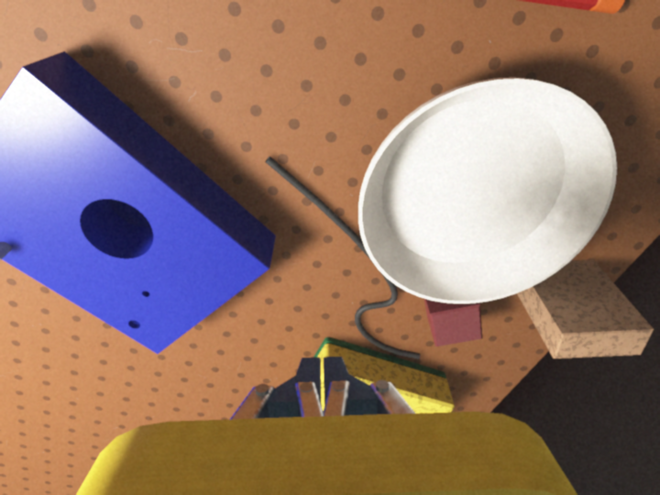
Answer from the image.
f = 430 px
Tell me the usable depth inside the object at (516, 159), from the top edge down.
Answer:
~0.023 m
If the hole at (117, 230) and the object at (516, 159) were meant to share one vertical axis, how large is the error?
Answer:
~0.196 m
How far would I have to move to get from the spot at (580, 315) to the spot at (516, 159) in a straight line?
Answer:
~0.096 m
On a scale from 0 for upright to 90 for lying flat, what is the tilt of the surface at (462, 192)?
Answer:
~90 degrees
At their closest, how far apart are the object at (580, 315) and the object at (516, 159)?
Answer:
~0.006 m
